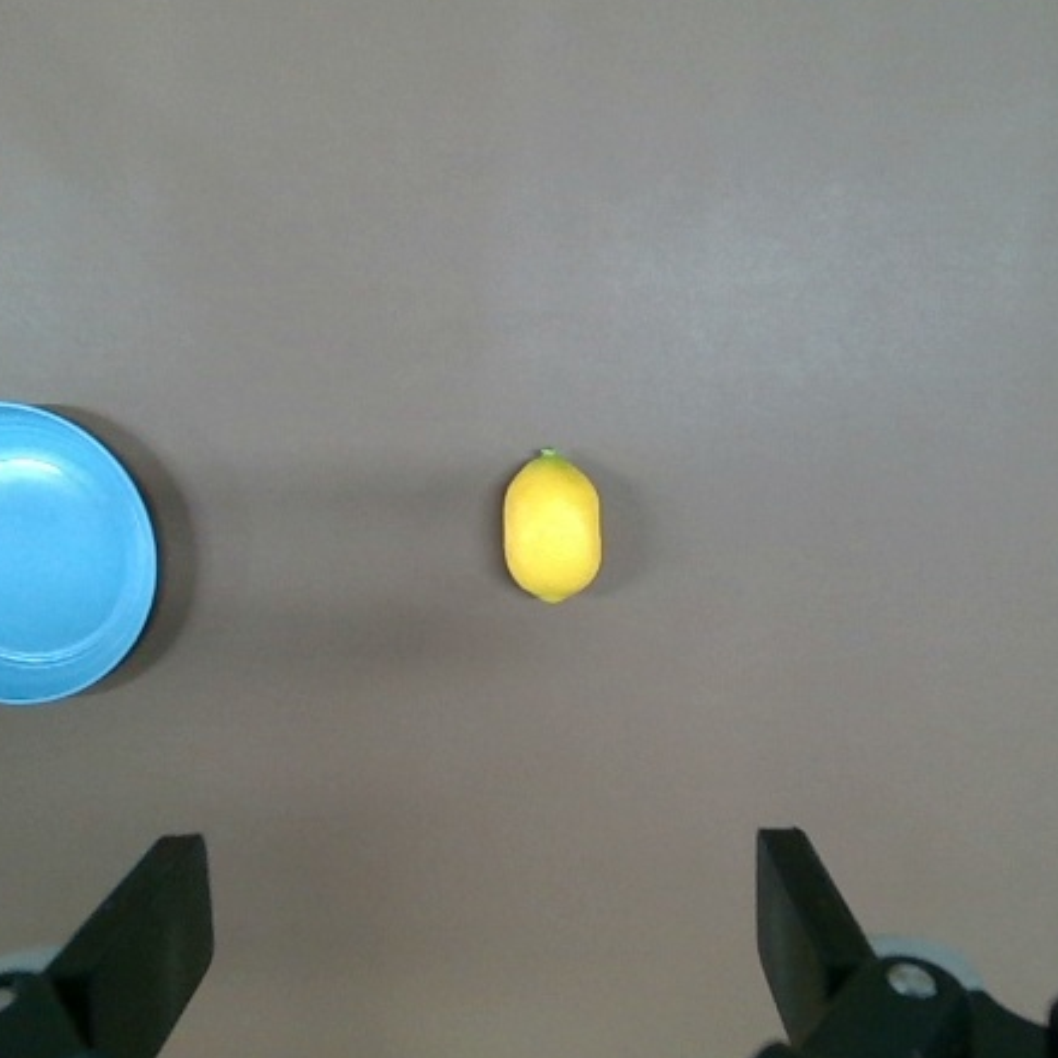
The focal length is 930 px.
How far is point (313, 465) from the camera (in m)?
0.608
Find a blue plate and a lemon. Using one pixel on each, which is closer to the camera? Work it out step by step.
Blue plate: pixel (8, 551), depth: about 61.4 cm
Lemon: pixel (551, 530), depth: about 53.6 cm
Comparison: 53.6 < 61.4
Closer: lemon
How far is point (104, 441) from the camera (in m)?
0.611
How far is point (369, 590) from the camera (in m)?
0.618
